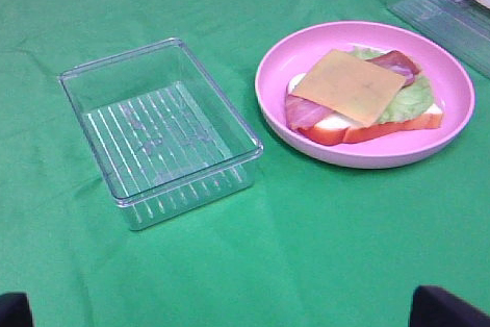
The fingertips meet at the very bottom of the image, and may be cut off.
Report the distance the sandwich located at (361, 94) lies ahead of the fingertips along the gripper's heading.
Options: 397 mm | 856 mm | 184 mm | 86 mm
397 mm
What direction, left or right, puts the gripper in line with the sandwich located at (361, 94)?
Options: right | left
right
